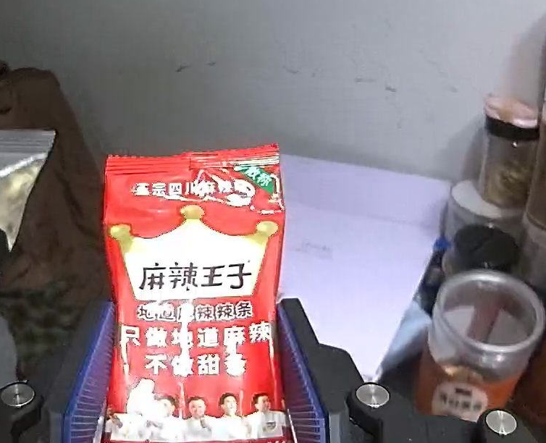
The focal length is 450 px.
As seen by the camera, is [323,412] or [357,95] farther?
[357,95]

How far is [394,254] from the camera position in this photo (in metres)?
0.430

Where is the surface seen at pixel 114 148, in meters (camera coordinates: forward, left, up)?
(0.874, 0.326, 0.152)

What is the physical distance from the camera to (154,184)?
0.139 metres

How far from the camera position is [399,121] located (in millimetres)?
485

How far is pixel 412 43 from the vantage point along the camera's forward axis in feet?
1.411

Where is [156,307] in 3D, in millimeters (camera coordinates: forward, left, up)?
(117, 31, -24)

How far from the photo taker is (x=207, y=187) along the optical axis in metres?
0.140

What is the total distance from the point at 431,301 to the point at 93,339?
37.2 centimetres

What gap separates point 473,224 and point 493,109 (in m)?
0.106

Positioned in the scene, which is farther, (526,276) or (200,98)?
(200,98)

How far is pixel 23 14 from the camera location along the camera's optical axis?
88.7cm

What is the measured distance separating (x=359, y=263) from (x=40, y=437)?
1.235 ft

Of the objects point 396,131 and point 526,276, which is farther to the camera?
point 396,131

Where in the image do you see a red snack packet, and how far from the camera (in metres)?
(198, 349), 0.111 metres

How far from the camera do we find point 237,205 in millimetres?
138

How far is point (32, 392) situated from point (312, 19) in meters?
0.505

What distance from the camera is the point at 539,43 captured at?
1.136 ft
